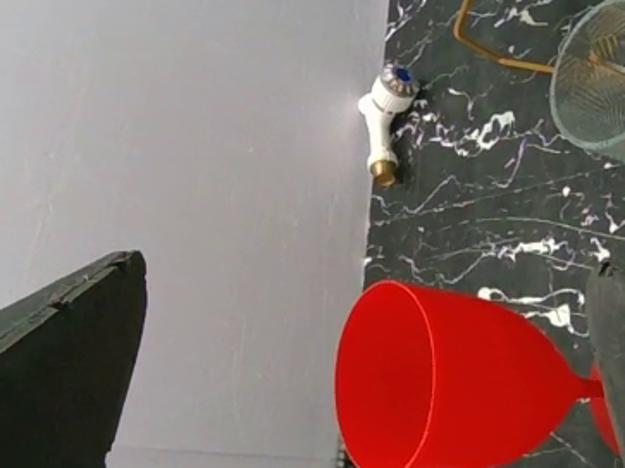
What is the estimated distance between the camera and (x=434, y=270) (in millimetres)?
587

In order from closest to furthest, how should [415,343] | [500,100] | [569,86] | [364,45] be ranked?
[569,86] → [415,343] → [500,100] → [364,45]

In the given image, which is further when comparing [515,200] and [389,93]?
[389,93]

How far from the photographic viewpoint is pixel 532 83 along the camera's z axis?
51.7 cm

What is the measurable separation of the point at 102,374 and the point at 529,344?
0.762 ft

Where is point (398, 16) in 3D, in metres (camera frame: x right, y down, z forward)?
(0.086, -0.215, 0.719)

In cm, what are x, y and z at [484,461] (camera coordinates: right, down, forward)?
(7.3, 9.6, 31.5)

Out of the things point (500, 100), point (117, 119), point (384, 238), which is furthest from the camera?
point (384, 238)

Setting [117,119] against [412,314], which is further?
[117,119]

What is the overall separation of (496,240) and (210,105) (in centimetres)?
27.9

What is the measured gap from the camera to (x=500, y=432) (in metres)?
0.308

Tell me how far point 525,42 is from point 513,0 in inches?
1.70

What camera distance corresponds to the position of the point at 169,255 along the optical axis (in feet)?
2.039

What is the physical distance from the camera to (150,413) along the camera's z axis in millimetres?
600

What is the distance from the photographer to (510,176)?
52.2 cm

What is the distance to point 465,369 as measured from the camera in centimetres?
29.4

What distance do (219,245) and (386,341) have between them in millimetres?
308

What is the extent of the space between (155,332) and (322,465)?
0.606 feet

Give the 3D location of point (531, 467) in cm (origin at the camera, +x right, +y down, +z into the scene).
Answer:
(13.6, 14.3, 45.8)

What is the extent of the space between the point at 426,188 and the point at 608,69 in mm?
298

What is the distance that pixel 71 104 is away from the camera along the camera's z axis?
0.602 meters

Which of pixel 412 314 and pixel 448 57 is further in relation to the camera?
pixel 448 57

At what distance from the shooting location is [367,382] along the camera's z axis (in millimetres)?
357
